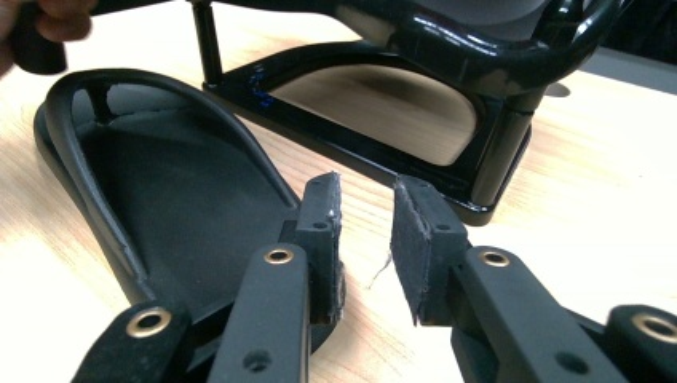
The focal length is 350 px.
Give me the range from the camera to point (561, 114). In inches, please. 13.4 in
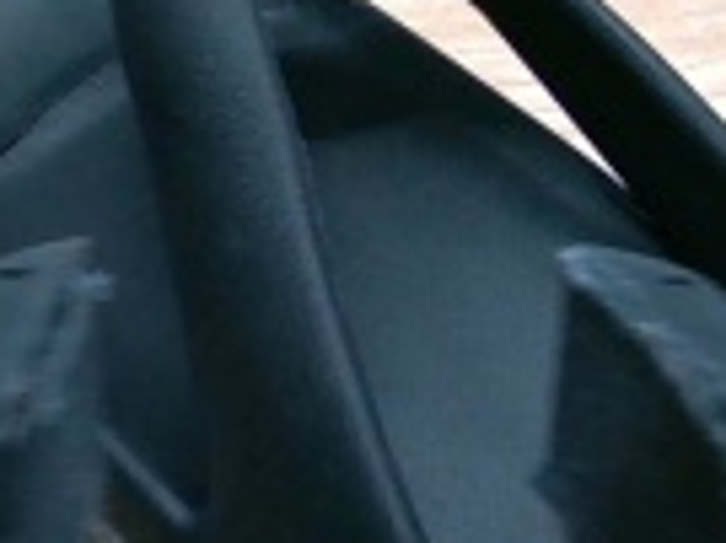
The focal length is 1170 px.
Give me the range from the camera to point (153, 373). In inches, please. 7.3 in
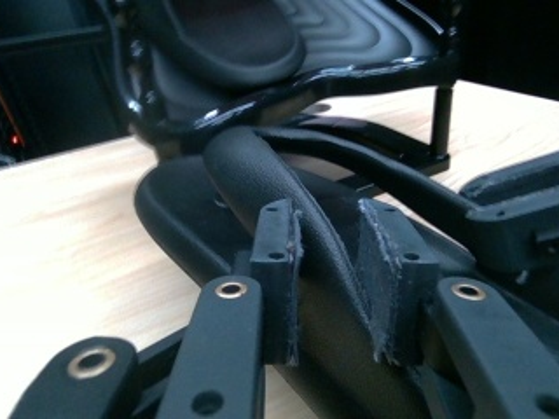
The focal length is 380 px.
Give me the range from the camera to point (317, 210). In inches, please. 4.8 in
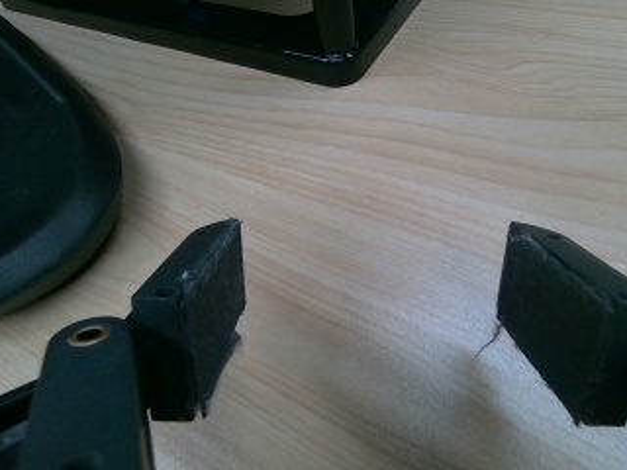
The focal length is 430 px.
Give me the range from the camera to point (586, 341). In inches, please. 2.7 in
